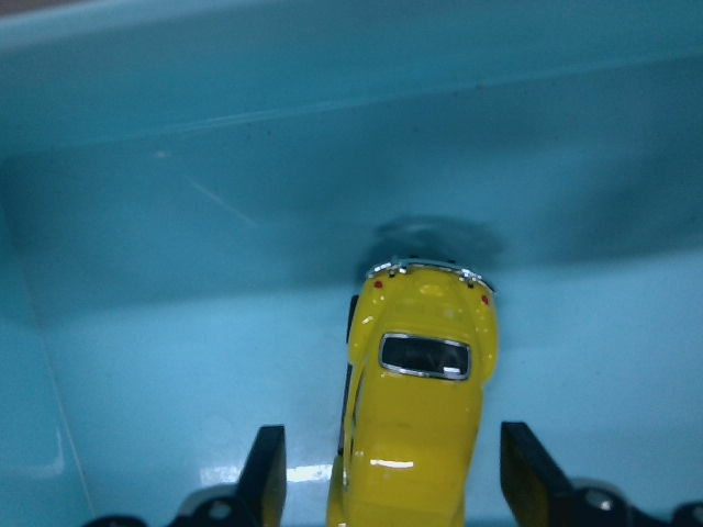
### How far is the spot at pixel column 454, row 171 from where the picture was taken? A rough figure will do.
16 cm.

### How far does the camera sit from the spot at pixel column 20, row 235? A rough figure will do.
18 cm.

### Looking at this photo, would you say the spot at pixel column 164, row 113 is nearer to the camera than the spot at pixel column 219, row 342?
Yep.

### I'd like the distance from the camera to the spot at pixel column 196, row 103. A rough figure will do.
15 cm.

